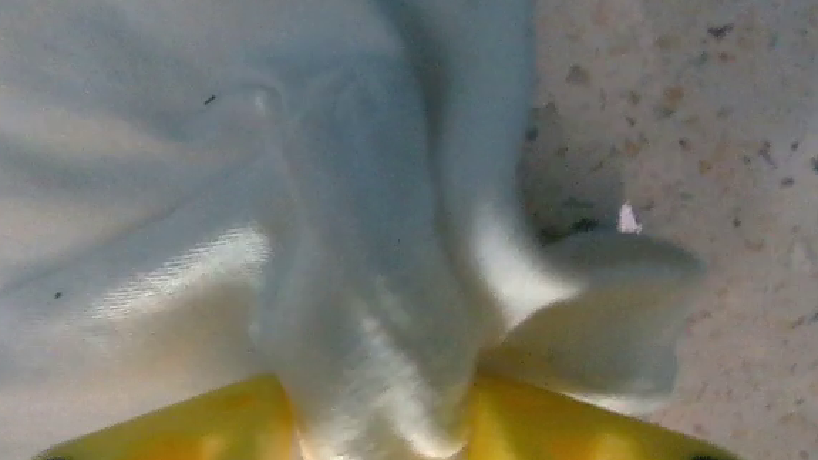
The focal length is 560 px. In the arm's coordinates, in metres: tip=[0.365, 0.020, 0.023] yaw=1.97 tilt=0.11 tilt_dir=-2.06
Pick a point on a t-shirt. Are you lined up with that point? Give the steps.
T-shirt: at (195, 131)
Where the gripper would land: (376, 400)
Error right in the picture ≈ -0.027 m
Error up in the picture ≈ 0.044 m
Picture right, in the arm's axes = (cos(yaw), sin(yaw)) = (cos(1.97), sin(1.97)) = (-0.389, 0.921)
Picture up, in the arm's axes = (-sin(yaw), cos(yaw)) = (-0.921, -0.389)
Move = error right * picture right + error up * picture up = -0.027 * (-0.389, 0.921) + 0.044 * (-0.921, -0.389) = (-0.030, -0.042) m
New position = tip + move = (0.365, 0.020) + (-0.030, -0.042) = (0.335, -0.022) m
Length of the move = sqrt((-0.030)^2 + (-0.042)^2) = 0.052 m
Lined up (within 0.02 m)? 0.052 >= 0.02, so no
